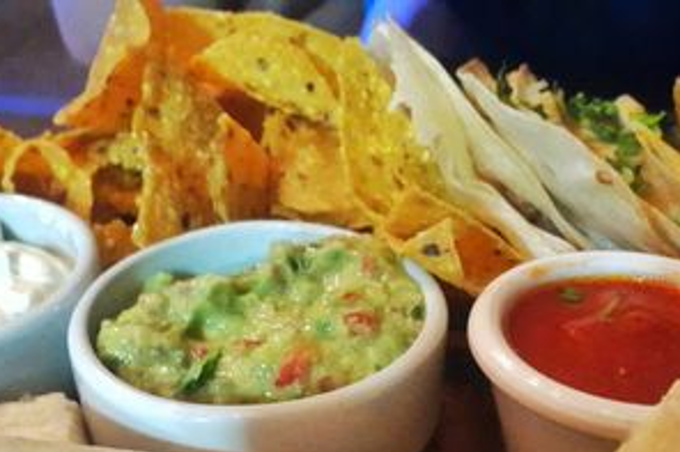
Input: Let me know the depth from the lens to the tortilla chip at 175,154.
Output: 454 mm.
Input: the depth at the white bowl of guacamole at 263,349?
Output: 384 mm.
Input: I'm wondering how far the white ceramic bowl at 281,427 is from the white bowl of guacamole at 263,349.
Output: 22 mm.
